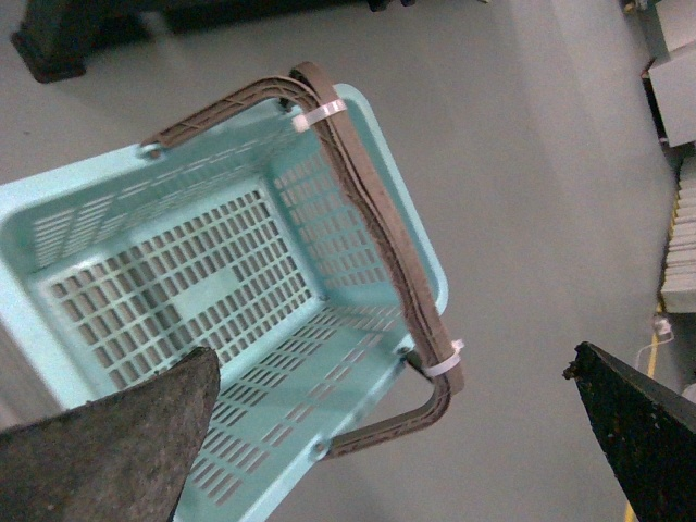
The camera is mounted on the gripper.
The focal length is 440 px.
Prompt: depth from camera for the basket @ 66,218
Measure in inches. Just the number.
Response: 12.0

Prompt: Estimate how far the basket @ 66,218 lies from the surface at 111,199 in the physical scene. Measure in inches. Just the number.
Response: 1.3

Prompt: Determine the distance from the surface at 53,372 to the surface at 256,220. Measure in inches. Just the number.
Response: 13.7

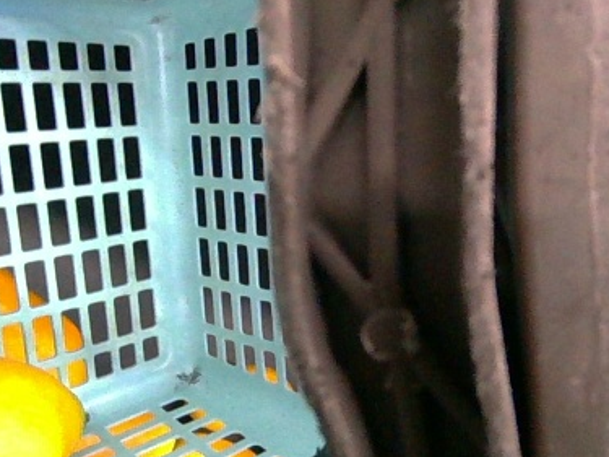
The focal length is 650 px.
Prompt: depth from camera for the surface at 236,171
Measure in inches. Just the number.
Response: 13.3

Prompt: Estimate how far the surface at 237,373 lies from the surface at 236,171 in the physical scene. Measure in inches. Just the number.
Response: 4.5

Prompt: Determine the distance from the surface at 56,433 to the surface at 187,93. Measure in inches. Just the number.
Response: 6.9

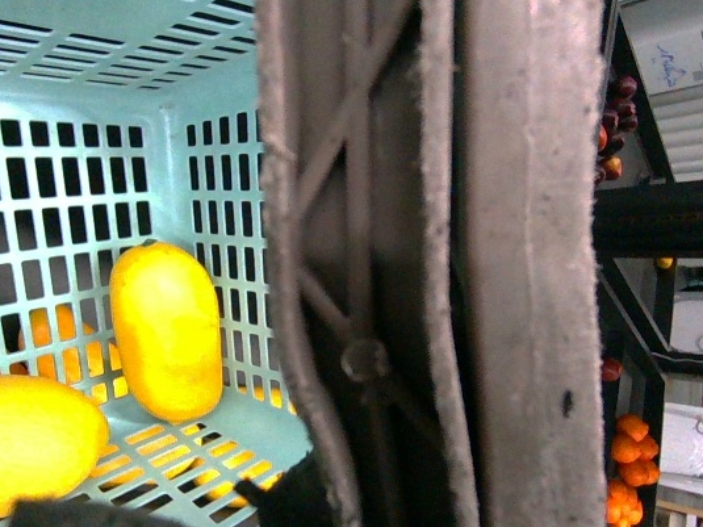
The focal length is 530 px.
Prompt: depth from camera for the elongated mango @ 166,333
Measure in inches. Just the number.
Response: 11.7

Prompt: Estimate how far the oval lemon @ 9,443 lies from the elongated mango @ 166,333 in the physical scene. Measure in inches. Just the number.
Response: 3.6

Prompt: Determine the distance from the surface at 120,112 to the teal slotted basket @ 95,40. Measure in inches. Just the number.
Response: 3.5

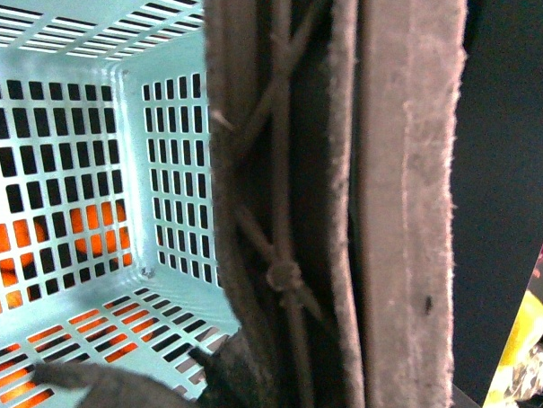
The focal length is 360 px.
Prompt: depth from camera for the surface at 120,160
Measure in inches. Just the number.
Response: 13.1

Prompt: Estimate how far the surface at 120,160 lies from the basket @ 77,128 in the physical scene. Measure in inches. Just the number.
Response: 1.8

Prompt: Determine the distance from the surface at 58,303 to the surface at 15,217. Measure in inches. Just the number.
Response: 3.3

